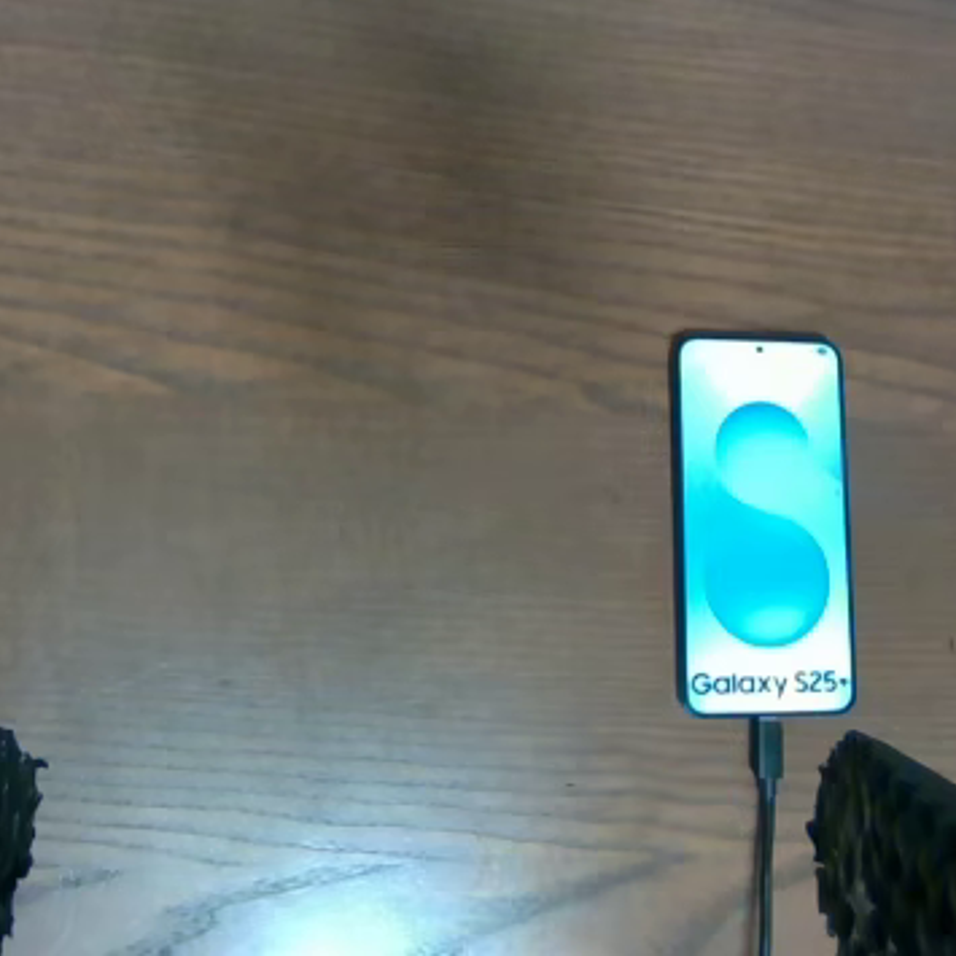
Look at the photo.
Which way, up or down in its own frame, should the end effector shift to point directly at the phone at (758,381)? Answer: down
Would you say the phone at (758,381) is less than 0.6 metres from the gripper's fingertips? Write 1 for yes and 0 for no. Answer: 1
